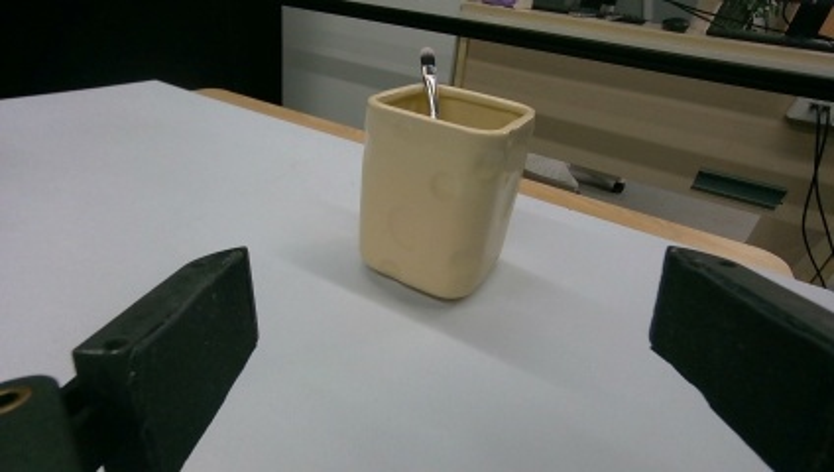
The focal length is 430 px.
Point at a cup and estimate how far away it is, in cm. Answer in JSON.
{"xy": [441, 164], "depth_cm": 21.4}
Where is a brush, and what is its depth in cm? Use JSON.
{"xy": [427, 54], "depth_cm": 27.3}
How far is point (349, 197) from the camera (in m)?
0.368
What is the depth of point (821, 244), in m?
1.130
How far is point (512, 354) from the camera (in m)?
0.228
